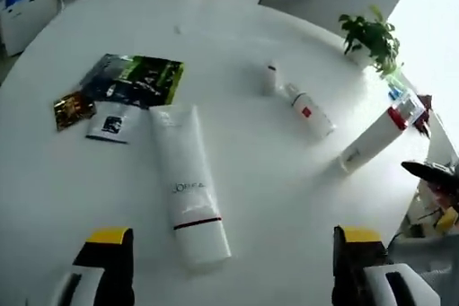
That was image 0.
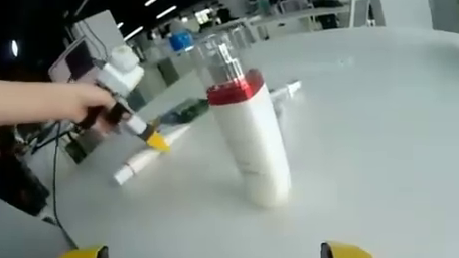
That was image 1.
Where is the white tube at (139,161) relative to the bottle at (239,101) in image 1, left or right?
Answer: left
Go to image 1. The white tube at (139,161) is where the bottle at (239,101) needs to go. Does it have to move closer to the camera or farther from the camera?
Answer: farther
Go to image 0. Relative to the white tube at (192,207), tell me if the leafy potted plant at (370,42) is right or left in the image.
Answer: right
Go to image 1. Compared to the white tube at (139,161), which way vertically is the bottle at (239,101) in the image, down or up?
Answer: up
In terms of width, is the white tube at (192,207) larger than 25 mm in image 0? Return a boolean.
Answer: true
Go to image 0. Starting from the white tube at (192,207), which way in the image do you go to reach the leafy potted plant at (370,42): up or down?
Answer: up
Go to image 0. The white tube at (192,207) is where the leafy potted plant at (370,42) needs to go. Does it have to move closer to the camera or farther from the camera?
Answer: closer
